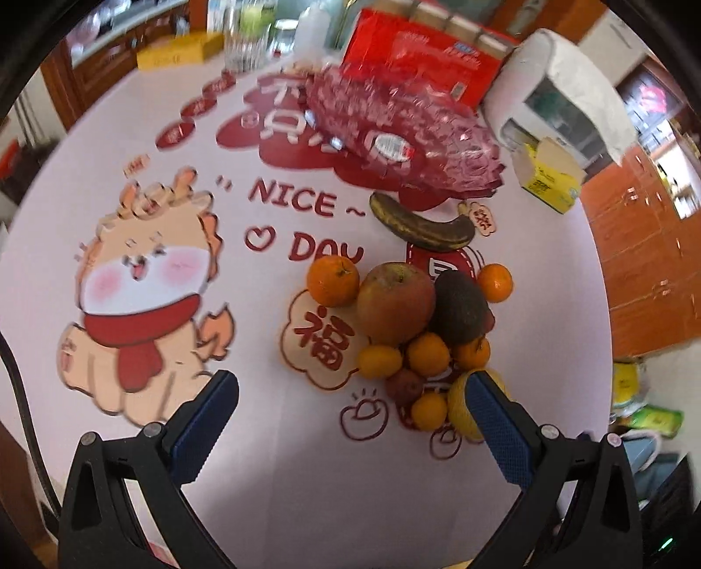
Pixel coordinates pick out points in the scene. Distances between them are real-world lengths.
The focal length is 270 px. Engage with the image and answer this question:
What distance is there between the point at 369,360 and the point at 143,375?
0.201 m

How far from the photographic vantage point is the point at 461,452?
0.229 m

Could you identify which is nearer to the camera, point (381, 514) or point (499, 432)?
point (499, 432)

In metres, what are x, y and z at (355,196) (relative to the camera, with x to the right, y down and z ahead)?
(0.008, -0.112, 0.285)

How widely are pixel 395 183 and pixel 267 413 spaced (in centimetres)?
28.6

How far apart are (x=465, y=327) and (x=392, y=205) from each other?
0.458 feet

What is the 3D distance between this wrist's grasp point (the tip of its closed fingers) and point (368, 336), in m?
0.097

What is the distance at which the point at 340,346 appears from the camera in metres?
0.233

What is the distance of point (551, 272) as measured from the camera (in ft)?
1.134

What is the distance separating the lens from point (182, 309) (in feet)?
0.677

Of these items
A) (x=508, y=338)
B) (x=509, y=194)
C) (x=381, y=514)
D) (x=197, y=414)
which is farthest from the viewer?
(x=509, y=194)

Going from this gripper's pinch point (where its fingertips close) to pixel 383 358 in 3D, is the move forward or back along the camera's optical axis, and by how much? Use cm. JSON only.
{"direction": "forward", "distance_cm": 8.2}

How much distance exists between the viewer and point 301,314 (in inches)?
9.16

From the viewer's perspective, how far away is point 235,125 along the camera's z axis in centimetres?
28.0

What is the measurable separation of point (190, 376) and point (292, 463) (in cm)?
11.3

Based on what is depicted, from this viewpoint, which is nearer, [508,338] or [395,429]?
[395,429]

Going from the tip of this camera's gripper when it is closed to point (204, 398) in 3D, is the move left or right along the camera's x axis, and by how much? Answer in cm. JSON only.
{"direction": "left", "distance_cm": 5.3}

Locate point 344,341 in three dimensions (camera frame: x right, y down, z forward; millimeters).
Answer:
(-4, 39, 235)

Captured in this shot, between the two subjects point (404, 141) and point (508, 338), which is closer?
point (508, 338)

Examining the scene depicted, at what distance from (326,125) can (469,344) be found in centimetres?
25.8

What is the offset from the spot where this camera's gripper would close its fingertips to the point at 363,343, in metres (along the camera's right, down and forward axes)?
(0.014, 0.007, 0.108)

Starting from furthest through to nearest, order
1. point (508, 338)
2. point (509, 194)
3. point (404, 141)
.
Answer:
1. point (509, 194)
2. point (404, 141)
3. point (508, 338)

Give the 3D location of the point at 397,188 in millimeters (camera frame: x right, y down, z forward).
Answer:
(59, -132, 304)

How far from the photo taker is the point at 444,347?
0.218 meters

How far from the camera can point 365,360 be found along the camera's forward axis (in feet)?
0.701

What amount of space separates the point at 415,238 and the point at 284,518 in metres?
0.297

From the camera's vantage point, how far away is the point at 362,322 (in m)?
0.216
